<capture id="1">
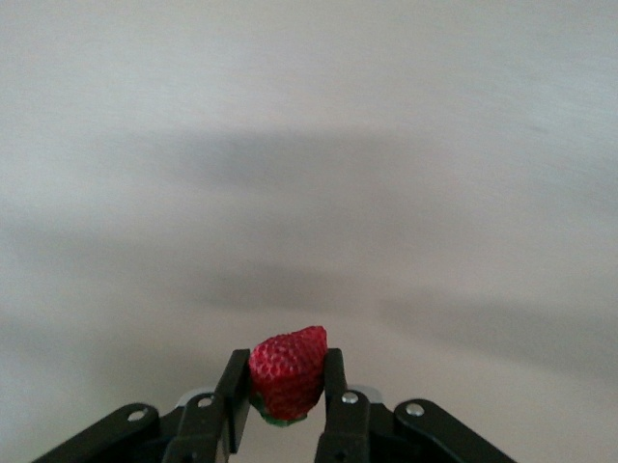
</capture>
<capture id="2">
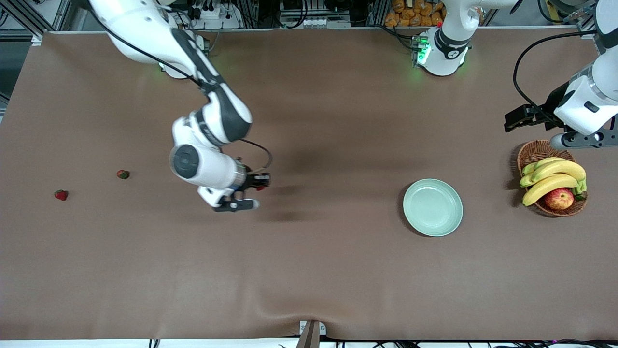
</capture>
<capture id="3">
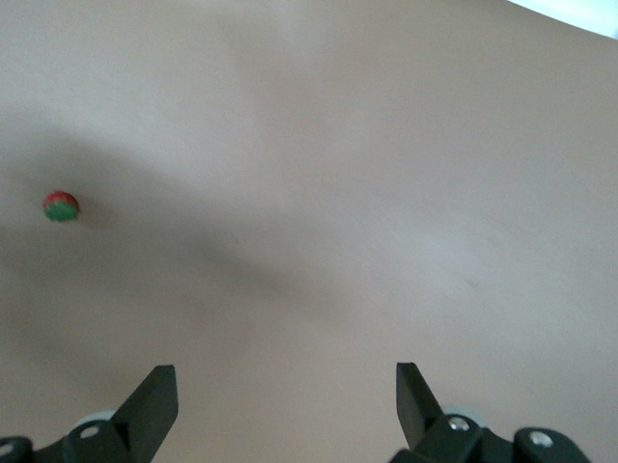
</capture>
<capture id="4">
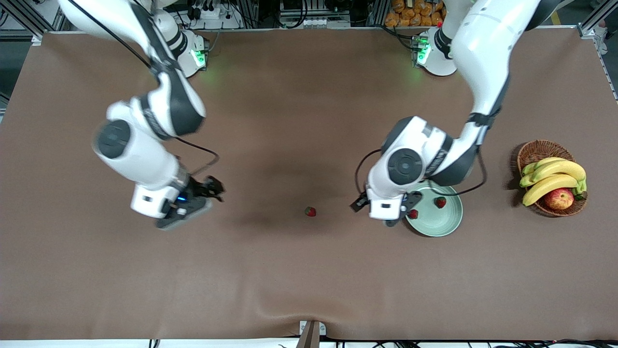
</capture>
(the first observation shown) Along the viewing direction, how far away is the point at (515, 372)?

~22.3 cm

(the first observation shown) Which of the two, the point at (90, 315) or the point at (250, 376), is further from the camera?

the point at (90, 315)

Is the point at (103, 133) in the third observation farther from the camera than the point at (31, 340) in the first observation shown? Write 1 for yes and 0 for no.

1

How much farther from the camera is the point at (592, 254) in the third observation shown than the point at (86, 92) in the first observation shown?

10.8 cm

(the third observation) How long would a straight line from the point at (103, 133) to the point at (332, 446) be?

~42.4 cm

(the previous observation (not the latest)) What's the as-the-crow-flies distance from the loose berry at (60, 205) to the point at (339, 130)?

~31.5 cm

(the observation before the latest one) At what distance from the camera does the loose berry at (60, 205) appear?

~40.6 cm

